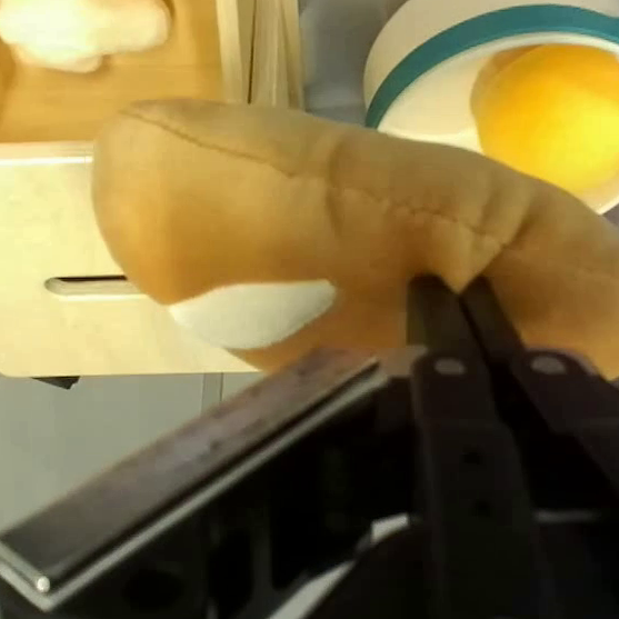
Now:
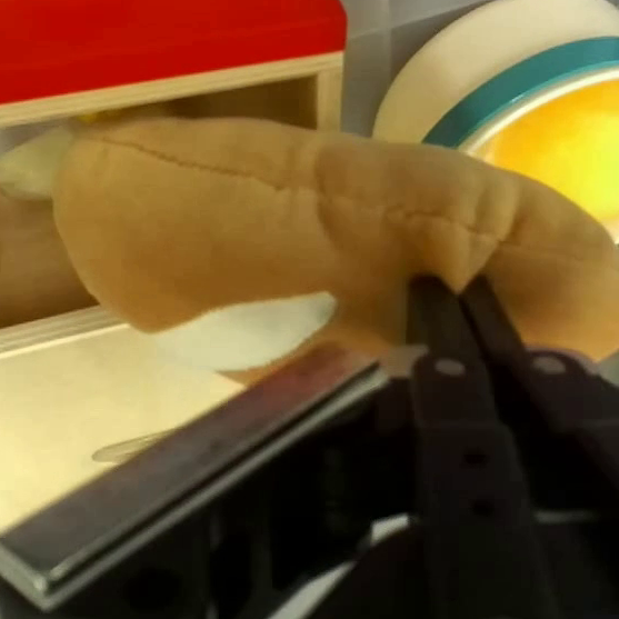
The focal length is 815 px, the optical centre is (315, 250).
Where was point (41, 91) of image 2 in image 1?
out of view
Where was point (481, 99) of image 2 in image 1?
[443, 45]
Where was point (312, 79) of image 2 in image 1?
out of view
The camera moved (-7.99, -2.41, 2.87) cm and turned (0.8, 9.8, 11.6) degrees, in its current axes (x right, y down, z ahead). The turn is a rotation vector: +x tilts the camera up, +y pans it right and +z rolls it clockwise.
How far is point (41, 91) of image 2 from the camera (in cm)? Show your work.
In image 1: out of view, so can't triangulate
Depth ≈ 17.2 cm
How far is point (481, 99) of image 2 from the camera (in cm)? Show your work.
In image 1: (443, 45)
Lens distortion: small
Corrected for the turn = (443, 45) rotated by (-0.8, -9.8, -11.6) degrees = (261, 51)
Disparity in x = 261 - 481 = -220 px
Pixels from centre = 261 - 315 = -54 px
Depth = (focal length · move right - pixels from centre · move ahead) / disparity = (815 · (-7.99) - (-54) · 2.87) / (-220) = (-6511.85 - (-154.98)) / (-220) = -6356.87 / (-220) = 28.9 cm
